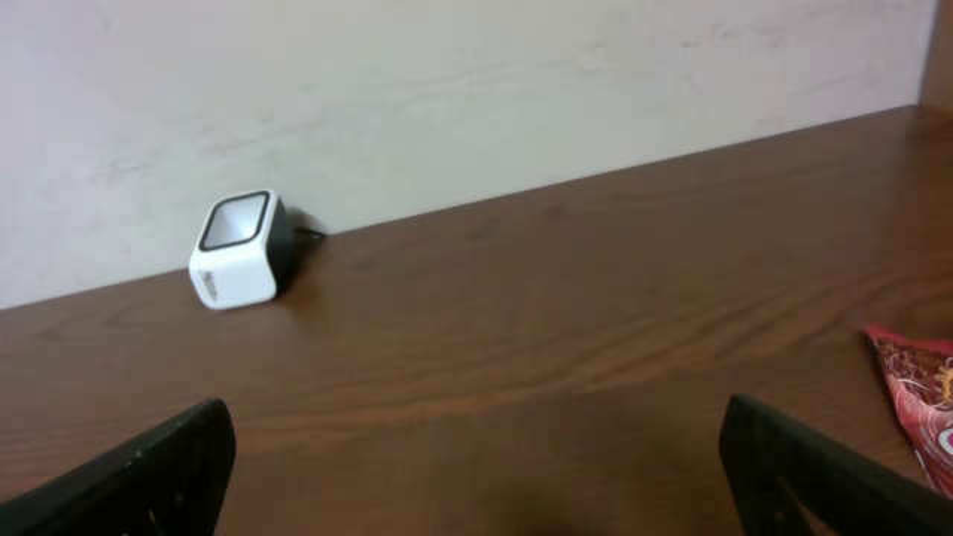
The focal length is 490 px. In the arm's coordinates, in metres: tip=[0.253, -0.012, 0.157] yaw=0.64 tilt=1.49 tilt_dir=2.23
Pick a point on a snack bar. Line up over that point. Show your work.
Snack bar: at (916, 395)
Spot straight below the gripper: below the image
Gap right in the image ≈ 0.203 m
Gap up in the image ≈ 0.126 m
Image right, in the arm's axes = (cos(yaw), sin(yaw)) = (cos(0.64), sin(0.64)) = (0.802, 0.597)
Image up, in the arm's axes = (-sin(yaw), cos(yaw)) = (-0.597, 0.802)
Move = gap right · image right + gap up · image up = 0.203 · (0.802, 0.597) + 0.126 · (-0.597, 0.802) = (0.088, 0.222) m
New position = tip + move = (0.253, -0.012) + (0.088, 0.222) = (0.341, 0.210) m
Distance to move = √(0.088² + 0.222²) = 0.239 m
Lined up already (within 0.02 m)? 0.239 ≥ 0.02, so no
